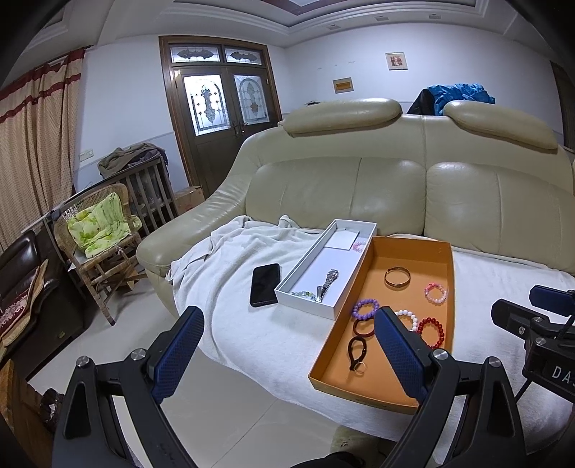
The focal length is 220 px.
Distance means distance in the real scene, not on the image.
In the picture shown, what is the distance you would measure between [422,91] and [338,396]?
124.7 cm

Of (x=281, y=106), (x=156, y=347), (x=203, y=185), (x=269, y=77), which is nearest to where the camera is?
(x=156, y=347)

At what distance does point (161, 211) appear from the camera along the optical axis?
177.5 cm

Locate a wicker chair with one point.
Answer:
(100, 245)

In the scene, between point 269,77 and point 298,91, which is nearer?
point 269,77

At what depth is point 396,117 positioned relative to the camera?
661mm

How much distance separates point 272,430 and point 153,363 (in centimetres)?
72.7

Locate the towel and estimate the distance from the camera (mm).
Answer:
(251,324), 452 mm

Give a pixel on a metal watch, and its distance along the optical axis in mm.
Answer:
(328, 284), 482 mm

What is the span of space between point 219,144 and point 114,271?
2.510m

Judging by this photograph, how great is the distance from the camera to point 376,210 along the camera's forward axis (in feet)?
2.078

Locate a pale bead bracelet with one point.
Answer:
(300,293)

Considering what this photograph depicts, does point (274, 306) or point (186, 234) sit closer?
point (274, 306)

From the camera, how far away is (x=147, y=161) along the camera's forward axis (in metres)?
1.509

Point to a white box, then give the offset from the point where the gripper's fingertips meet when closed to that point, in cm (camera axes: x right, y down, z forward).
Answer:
(306,259), offset (4.7, -0.3, 41.7)

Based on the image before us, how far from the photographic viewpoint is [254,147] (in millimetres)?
1078

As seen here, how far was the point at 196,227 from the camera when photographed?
0.828 metres

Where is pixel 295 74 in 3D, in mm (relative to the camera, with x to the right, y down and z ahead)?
(171, -3669, 3663)

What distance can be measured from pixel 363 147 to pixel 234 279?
652 mm

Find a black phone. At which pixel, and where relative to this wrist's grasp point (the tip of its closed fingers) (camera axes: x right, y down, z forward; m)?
(264, 284), offset (-0.056, 0.056, 0.402)

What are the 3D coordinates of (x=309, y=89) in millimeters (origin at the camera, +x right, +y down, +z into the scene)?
(451, -3230, 3675)

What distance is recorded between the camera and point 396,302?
391 millimetres

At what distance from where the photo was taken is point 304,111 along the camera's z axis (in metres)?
0.836
